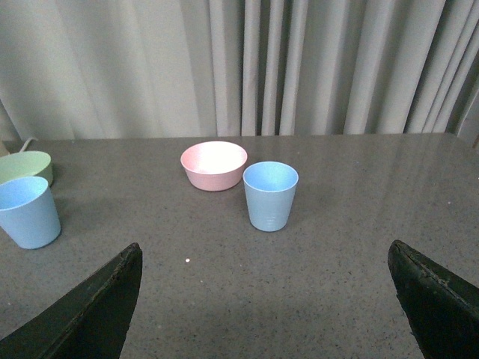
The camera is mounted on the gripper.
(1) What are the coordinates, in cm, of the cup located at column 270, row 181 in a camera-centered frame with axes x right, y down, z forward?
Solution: (4.7, -0.3, 45.5)
